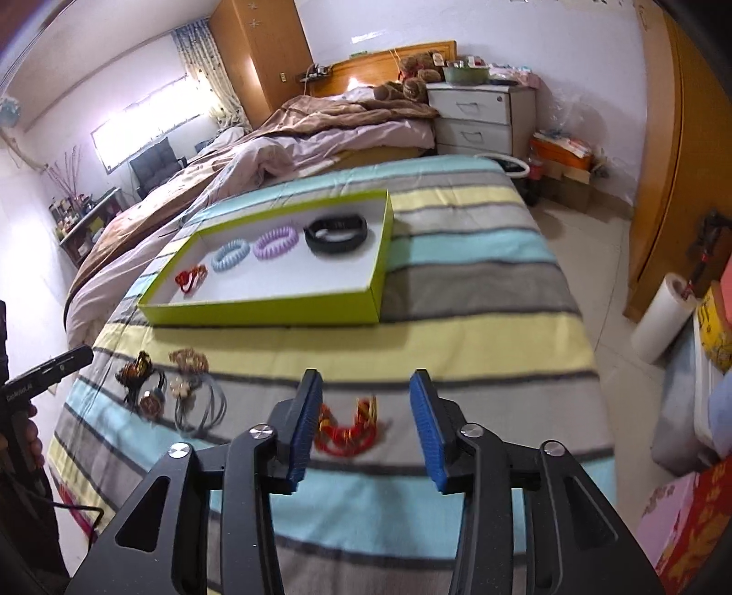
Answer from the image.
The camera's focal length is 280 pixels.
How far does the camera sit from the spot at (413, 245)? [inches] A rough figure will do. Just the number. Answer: 10
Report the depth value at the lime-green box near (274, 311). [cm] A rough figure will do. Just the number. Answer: 20
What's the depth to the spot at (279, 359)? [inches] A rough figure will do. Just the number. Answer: 8
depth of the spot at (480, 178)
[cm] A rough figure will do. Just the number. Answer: 32
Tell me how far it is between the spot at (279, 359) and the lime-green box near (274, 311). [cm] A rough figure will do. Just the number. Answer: 4
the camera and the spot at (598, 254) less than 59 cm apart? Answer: No
